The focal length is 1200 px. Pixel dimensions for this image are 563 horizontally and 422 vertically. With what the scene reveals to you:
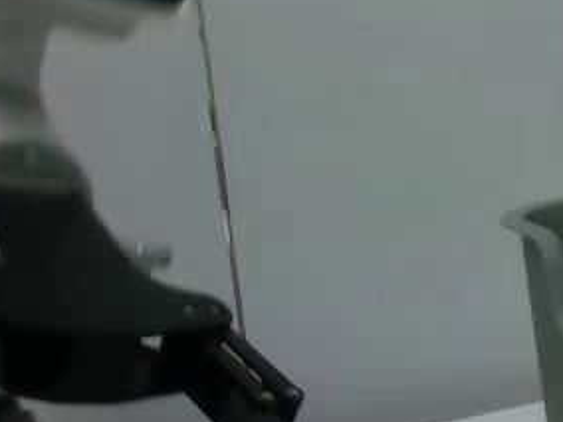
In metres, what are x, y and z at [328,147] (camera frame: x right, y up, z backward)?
(0.034, 0.046, -0.868)

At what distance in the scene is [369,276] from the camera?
2.912ft

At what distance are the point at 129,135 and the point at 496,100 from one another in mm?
267

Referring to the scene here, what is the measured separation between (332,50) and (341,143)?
6.8cm

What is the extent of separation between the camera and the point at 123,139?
0.853 metres

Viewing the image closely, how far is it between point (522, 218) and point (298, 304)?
399mm

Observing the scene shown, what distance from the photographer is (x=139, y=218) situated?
0.864 meters

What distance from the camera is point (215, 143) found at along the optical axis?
2.823 ft

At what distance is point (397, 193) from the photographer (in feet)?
2.882

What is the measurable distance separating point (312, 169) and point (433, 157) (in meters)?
0.090

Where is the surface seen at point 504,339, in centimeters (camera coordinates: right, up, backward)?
(16.8, -9.8, -90.4)

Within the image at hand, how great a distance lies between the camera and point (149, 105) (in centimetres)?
85.1

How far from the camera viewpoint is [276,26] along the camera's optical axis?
85.0cm

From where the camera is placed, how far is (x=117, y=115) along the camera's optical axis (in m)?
0.850

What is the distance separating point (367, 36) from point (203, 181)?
0.157 m

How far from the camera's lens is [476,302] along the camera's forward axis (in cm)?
89.8

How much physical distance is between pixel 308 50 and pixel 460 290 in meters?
0.213

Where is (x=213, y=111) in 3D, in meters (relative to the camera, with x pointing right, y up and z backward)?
(-0.049, 0.071, -0.857)
